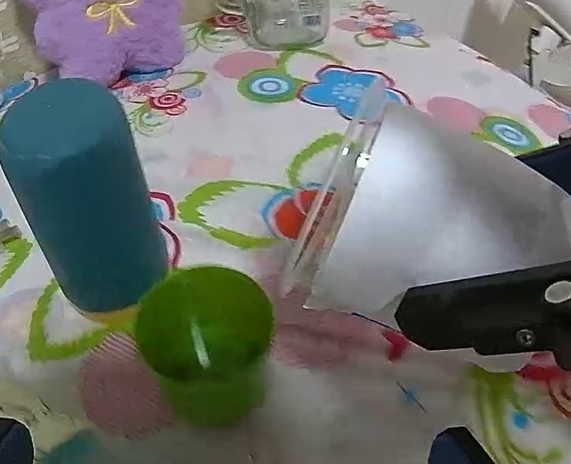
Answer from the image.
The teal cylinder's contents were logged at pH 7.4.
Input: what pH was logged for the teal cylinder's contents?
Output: It was logged at pH 7.4.
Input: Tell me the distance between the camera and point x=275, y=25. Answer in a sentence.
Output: Its depth is about 0.410m.
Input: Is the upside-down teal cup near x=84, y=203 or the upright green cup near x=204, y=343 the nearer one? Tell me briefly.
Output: Closer: the upside-down teal cup
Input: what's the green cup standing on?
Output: It's standing on a floral-patterned tablecloth.
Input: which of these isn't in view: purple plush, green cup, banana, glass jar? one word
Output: Banana
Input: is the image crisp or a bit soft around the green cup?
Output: It's a bit soft and blurry there.
